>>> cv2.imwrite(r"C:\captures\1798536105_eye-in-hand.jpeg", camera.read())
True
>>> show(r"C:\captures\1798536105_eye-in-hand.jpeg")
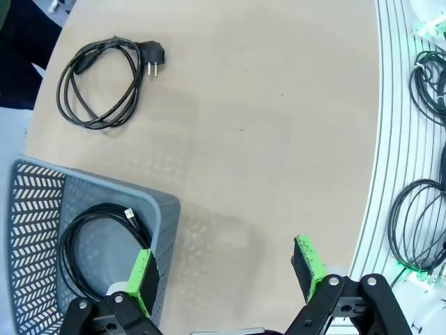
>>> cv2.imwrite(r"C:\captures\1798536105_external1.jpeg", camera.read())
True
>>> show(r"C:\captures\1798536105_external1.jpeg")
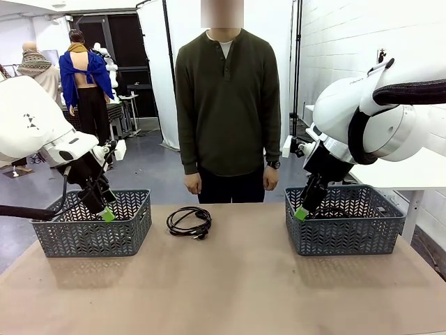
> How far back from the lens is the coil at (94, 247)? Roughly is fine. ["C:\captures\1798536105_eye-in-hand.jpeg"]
around 0.35 metres
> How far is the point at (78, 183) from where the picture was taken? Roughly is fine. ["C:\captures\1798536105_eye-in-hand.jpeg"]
around 0.36 metres
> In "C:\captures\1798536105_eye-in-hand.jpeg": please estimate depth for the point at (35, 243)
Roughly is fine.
around 0.30 metres
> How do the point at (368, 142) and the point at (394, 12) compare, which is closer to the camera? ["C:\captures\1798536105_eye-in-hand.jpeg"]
the point at (368, 142)
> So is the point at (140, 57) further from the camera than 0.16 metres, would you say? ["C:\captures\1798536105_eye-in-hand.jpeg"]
yes
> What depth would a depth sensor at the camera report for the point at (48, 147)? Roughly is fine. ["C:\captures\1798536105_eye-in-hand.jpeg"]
around 0.37 metres
